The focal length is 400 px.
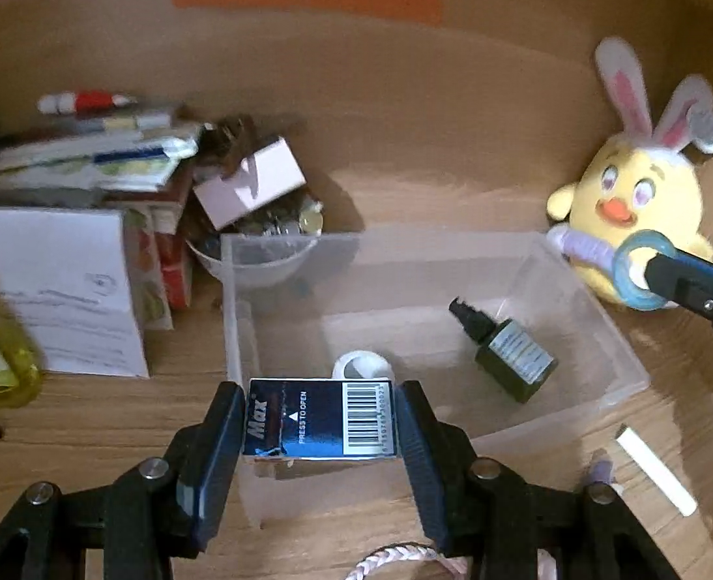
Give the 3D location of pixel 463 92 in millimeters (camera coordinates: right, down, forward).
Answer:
(99, -177, 322)

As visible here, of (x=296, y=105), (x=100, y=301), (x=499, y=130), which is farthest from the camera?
(x=499, y=130)

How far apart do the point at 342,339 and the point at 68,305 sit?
194 mm

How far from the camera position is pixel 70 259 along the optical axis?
0.171 m

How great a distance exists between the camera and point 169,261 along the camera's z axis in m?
0.247

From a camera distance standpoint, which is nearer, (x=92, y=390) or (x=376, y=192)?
(x=92, y=390)

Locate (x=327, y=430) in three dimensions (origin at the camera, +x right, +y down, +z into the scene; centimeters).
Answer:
(-0.8, 4.1, 11.1)

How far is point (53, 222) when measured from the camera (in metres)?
0.154

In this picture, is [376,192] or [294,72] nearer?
[294,72]

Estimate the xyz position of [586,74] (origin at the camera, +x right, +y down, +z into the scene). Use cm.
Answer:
(24.7, -22.2, 32.4)

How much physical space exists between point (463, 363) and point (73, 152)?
0.307 metres

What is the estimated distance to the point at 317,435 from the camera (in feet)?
0.362

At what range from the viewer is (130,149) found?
19.3 centimetres

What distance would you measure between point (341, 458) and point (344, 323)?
0.205 m

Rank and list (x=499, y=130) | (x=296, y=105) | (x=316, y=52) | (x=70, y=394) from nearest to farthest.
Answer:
1. (x=70, y=394)
2. (x=316, y=52)
3. (x=296, y=105)
4. (x=499, y=130)

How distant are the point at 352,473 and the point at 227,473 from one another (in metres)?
0.081

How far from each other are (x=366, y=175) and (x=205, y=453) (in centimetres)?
31.9

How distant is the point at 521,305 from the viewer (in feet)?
1.135

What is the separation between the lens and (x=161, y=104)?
0.260 m

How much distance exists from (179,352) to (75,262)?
112 millimetres

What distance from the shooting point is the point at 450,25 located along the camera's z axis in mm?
275

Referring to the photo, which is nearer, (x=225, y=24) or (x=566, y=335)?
(x=225, y=24)

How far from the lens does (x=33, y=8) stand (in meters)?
0.167
